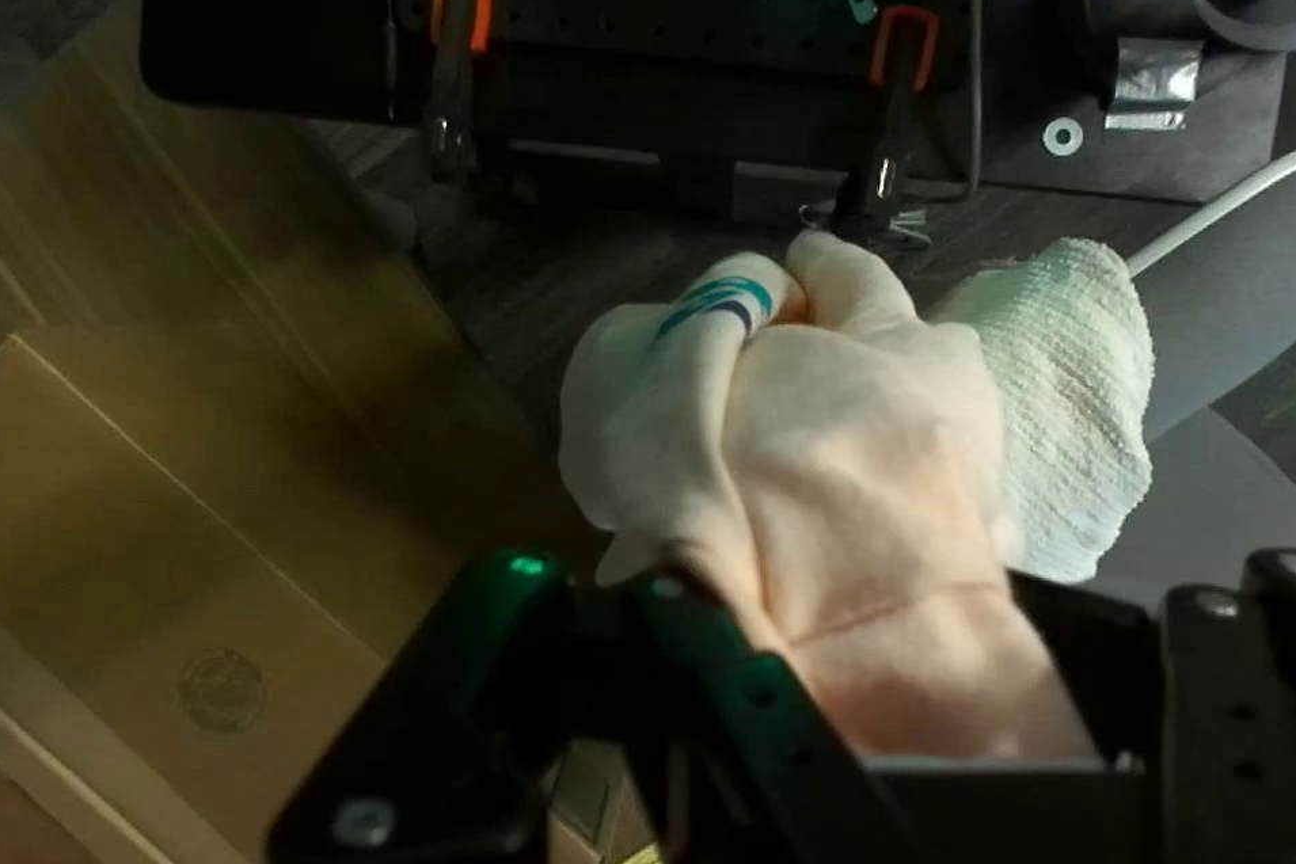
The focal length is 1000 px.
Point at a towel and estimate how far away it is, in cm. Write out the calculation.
Location: (1055, 313)
Endpoints: (1018, 265), (1110, 544)
Span in the image = sqrt((1110 - 1018)^2 + (544 - 265)^2) = 294 px
Real span ≈ 13.5 cm
Distance = focal length * real span / span in the image = 1000 * 13.5 / 294 = 45.9 cm
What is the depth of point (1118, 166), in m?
0.513
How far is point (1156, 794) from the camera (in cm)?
8.2
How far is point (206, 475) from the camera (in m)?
0.591
